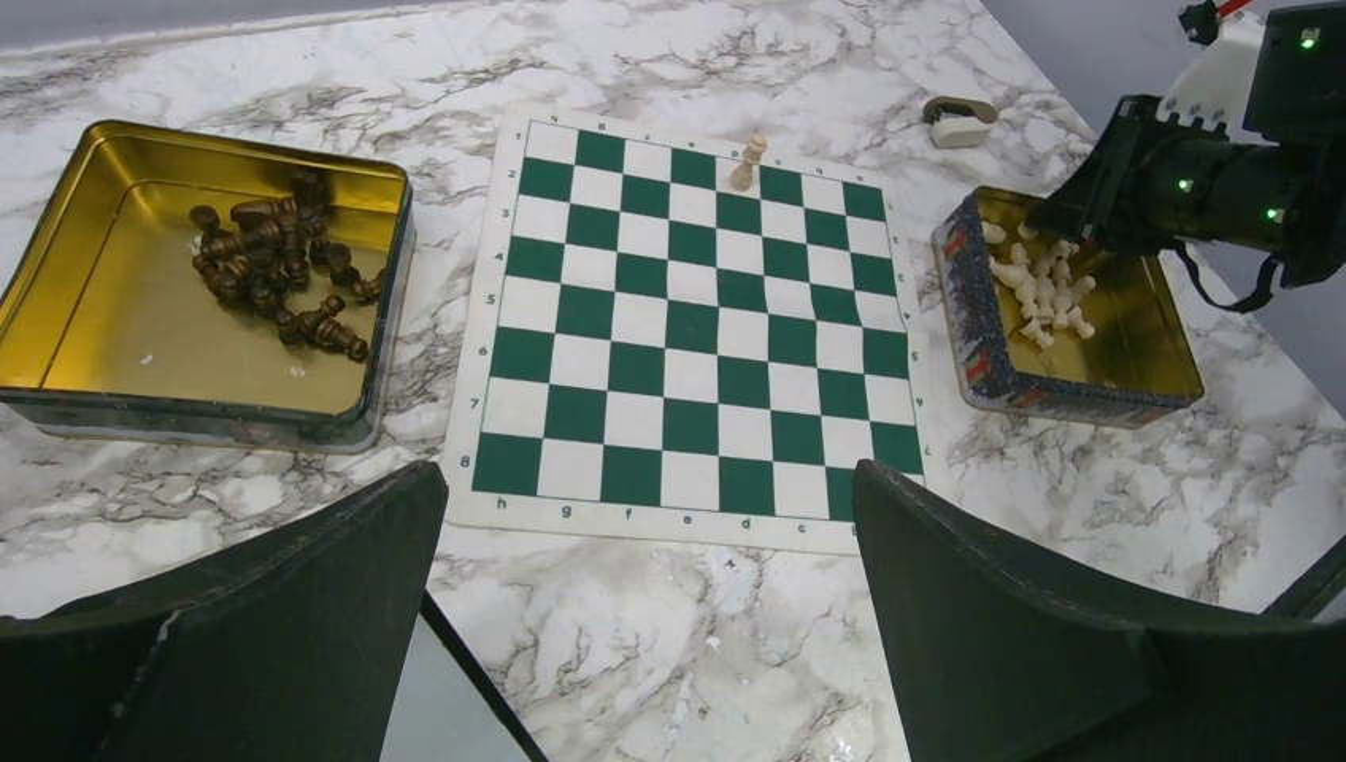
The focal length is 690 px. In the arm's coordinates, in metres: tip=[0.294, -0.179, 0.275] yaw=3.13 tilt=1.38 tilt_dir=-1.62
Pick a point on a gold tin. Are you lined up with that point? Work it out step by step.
Gold tin: at (132, 361)
Spot straight below the gripper: (548, 652)
Error right in the image ≈ -0.243 m
Error up in the image ≈ 0.142 m
Image right, in the arm's axes = (cos(yaw), sin(yaw)) = (cos(3.13), sin(3.13)) = (-1.000, 0.012)
Image up, in the arm's axes = (-sin(yaw), cos(yaw)) = (-0.012, -1.000)
Move = error right · image right + error up · image up = -0.243 · (-1.000, 0.012) + 0.142 · (-0.012, -1.000) = (0.241, -0.145) m
Target = tip + move = (0.294, -0.179) + (0.241, -0.145) = (0.535, -0.324) m
Distance to move = √(0.241² + (-0.145)²) = 0.281 m
Lined up (within 0.02 m)? 0.281 ≥ 0.02, so no
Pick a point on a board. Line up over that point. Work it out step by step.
Board: at (689, 365)
Spot straight below the gripper: (548, 652)
Error right in the image ≈ 0.077 m
Error up in the image ≈ 0.185 m
Image right, in the arm's axes = (cos(yaw), sin(yaw)) = (cos(3.13), sin(3.13)) = (-1.000, 0.012)
Image up, in the arm's axes = (-sin(yaw), cos(yaw)) = (-0.012, -1.000)
Move = error right · image right + error up · image up = 0.077 · (-1.000, 0.012) + 0.185 · (-0.012, -1.000) = (-0.079, -0.184) m
Target = tip + move = (0.294, -0.179) + (-0.079, -0.184) = (0.215, -0.363) m
Distance to move = √((-0.079)² + (-0.184)²) = 0.200 m
Already lined up (within 0.02 m)? 0.200 ≥ 0.02, so no
